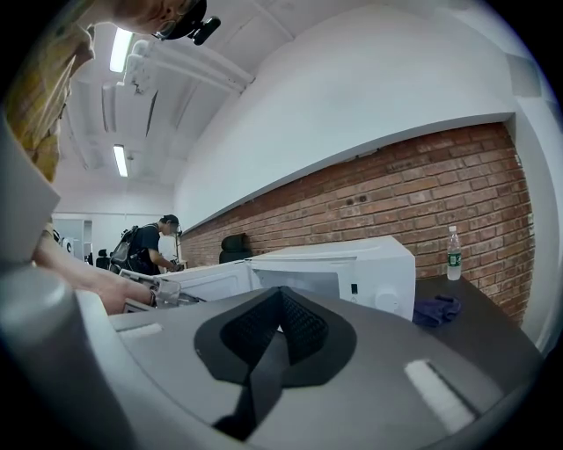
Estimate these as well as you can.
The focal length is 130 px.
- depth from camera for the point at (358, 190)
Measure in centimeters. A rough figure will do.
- 65 cm
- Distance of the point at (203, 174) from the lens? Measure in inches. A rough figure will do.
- 67 in
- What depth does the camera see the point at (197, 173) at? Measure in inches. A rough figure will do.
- 75 in
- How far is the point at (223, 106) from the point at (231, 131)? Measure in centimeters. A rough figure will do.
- 80 cm
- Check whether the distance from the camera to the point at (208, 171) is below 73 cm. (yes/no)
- no
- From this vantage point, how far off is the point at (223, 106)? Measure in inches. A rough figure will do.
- 58 in
